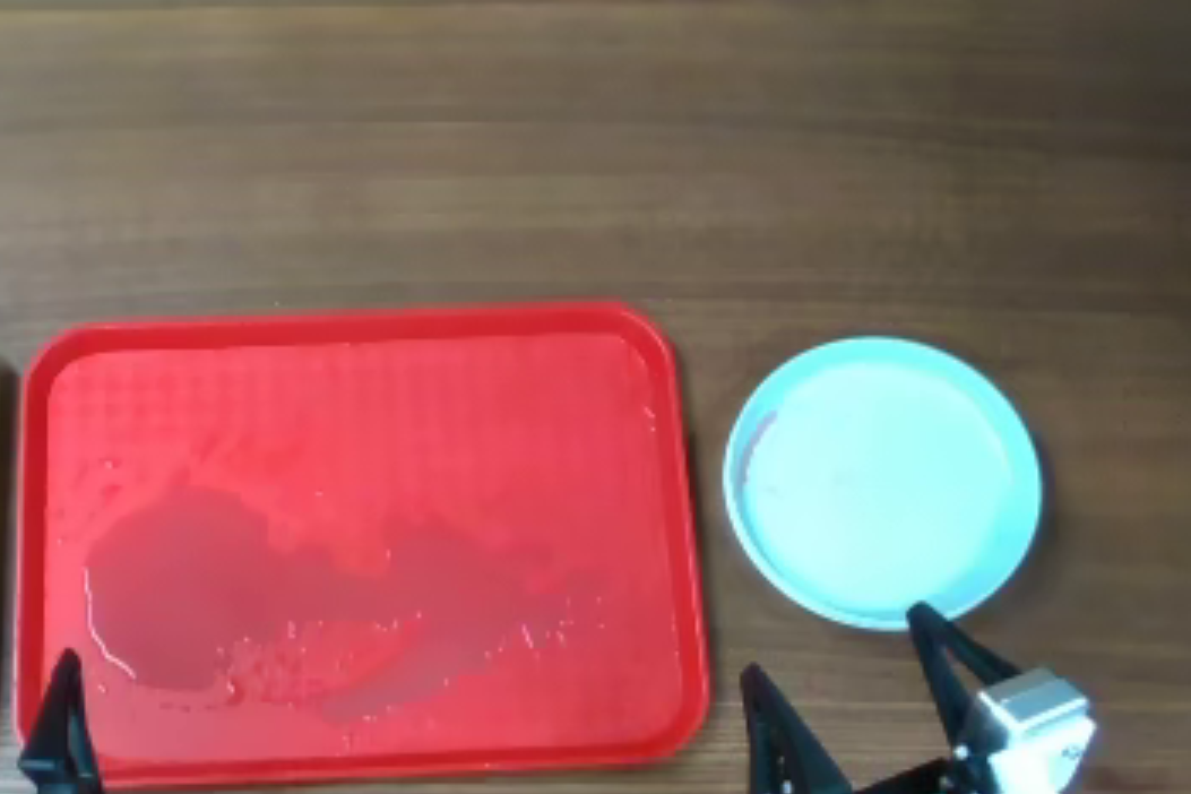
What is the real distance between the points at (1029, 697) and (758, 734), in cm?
12.3
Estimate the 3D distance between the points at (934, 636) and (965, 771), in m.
0.066
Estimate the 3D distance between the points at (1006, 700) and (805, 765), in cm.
11.4
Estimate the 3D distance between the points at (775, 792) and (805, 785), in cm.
4.9
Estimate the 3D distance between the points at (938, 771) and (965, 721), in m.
0.085
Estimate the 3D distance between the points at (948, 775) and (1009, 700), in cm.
6.0
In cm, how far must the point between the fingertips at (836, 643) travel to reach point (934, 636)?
5.0
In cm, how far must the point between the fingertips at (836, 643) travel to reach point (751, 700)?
5.4
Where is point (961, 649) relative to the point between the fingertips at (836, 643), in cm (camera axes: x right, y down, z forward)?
5.7, 0.3, -0.6
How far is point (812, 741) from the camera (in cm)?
68.3
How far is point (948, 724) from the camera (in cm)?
75.7
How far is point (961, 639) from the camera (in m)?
0.730
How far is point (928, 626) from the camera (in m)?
0.746
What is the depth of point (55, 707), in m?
0.713
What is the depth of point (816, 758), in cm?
67.7
